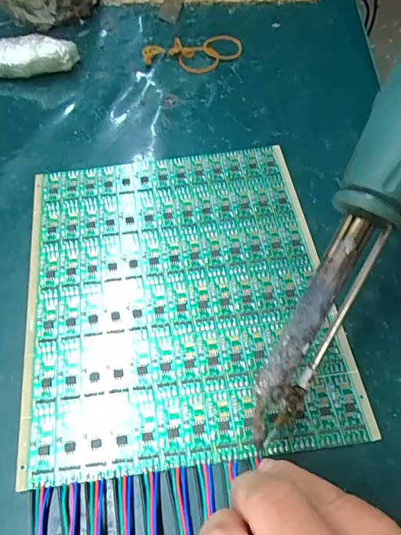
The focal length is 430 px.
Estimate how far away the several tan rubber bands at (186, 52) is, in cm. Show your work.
Edges: (142, 57), (242, 51)
Physical span ≈ 8.1 cm
Apparent span = √((242 - 142)² + (57 - 51)²) = 100 px
Distance = focal length × physical span / apparent span = 430 × 8.1 / 100 = 34.8 cm
